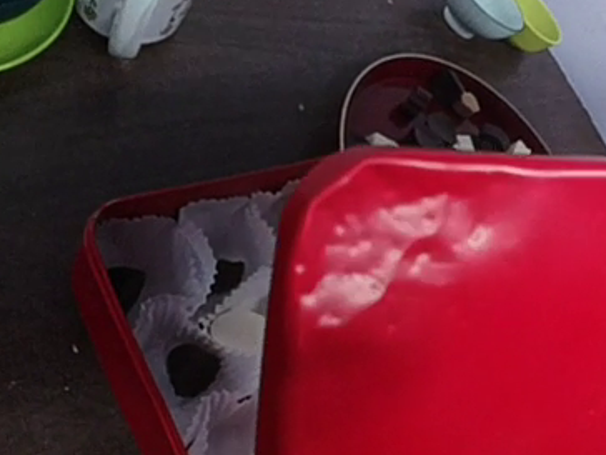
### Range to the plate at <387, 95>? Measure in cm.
49 cm

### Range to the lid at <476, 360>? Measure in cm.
15 cm

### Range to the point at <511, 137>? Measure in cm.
56 cm

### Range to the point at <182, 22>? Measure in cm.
41 cm

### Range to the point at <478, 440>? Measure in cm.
16 cm

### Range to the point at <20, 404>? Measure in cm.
25 cm

